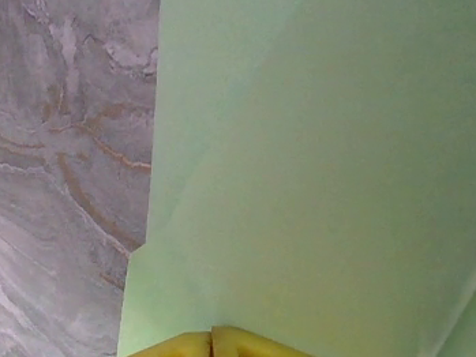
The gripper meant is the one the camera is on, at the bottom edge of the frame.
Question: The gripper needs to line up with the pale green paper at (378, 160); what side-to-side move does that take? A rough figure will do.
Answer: 0.02 m right

